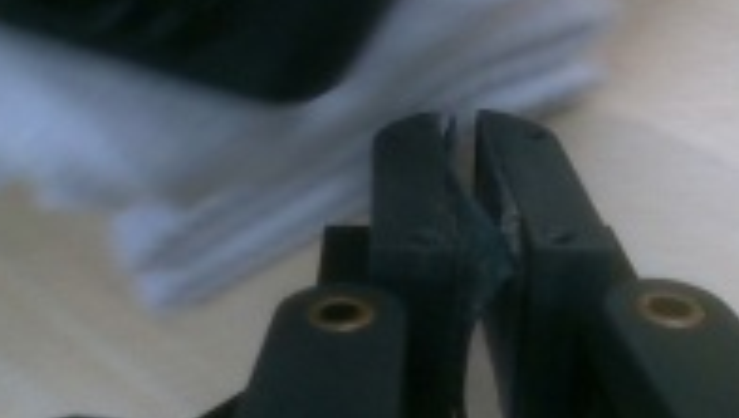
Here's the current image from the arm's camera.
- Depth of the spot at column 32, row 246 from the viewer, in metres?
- 0.13 m.
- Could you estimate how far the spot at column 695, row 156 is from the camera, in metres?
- 0.11 m.
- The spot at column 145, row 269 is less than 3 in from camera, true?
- No.
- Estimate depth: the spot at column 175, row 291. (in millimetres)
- 124 mm.
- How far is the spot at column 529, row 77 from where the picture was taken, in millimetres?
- 100 mm.
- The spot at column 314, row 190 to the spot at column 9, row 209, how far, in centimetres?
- 6 cm.
